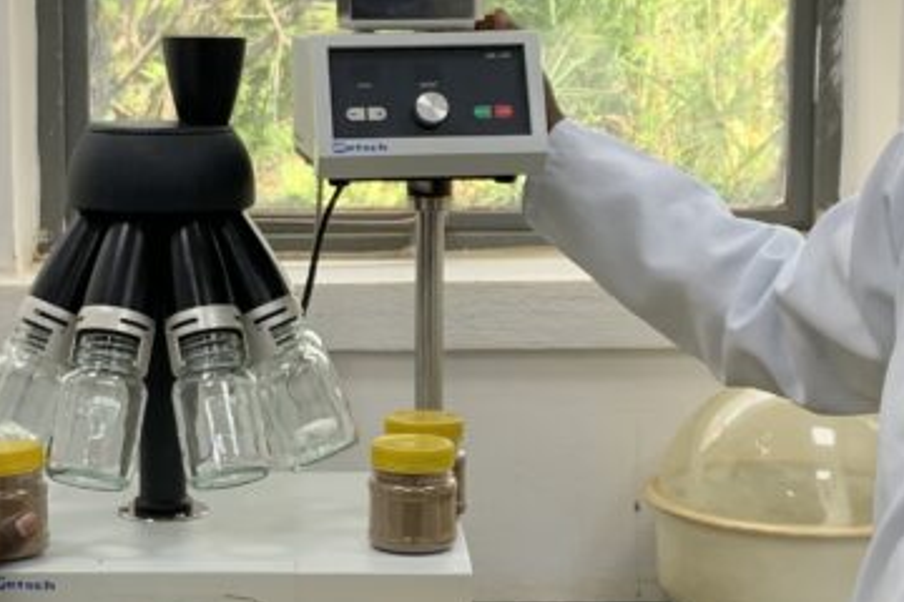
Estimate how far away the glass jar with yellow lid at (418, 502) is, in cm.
154.1
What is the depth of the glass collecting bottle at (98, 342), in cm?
160.7
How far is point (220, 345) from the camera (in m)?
1.61
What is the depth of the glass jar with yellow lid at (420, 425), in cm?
165.6
